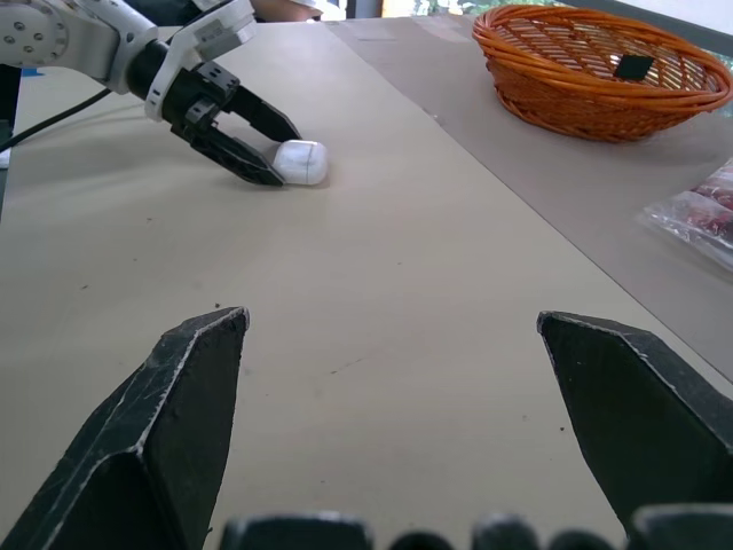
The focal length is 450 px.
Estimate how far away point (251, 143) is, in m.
0.41
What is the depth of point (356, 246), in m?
0.32
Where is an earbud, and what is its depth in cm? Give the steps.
Location: (301, 160)
Edges: (273, 162), (326, 162)
Apparent size = 326 - 273 = 53 px
True size: about 4.4 cm
Depth = focal length * true size / apparent size = 450 * 4.4 / 53 = 37.4 cm
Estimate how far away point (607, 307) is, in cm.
29.9
